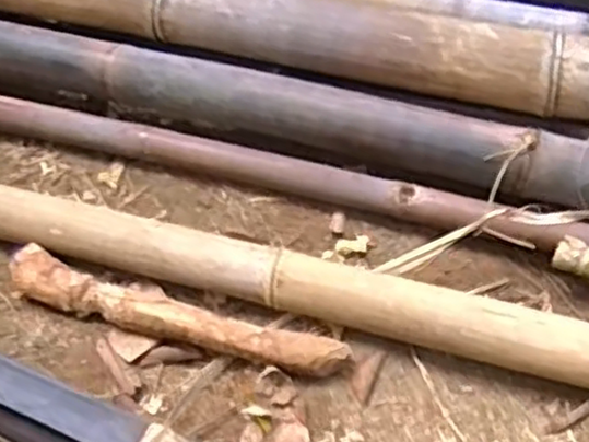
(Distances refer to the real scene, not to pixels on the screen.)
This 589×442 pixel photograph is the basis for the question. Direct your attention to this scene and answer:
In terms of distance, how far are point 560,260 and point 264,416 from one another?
0.360 m

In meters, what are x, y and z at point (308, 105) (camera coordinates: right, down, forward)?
(0.017, -0.137, 0.926)

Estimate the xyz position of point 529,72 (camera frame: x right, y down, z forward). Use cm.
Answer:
(26.6, -16.7, 88.0)

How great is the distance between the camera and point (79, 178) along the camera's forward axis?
3.348 feet

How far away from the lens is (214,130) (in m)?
1.029

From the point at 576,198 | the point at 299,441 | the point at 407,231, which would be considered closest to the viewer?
the point at 299,441

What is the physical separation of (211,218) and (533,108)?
408 millimetres

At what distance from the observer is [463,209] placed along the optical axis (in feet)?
2.942

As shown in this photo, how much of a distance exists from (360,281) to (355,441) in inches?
6.32

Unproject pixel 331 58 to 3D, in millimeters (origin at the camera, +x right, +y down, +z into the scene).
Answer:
(46, -199, 954)

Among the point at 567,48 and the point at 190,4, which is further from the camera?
the point at 190,4

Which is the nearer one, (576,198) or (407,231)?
(576,198)

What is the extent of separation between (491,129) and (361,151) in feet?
0.512

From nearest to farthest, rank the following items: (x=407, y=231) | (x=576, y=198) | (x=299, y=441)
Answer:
(x=299, y=441) < (x=576, y=198) < (x=407, y=231)

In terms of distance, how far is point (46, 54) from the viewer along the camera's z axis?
1.011m

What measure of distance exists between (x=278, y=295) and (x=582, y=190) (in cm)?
35.2

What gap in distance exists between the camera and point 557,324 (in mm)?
770

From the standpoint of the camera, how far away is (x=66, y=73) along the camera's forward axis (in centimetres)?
101.6

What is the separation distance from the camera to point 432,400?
0.794 m

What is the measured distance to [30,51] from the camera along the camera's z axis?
40.17 inches

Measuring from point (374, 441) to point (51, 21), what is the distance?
73.2cm

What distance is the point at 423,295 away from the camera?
790mm

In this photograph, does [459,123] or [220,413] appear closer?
[220,413]
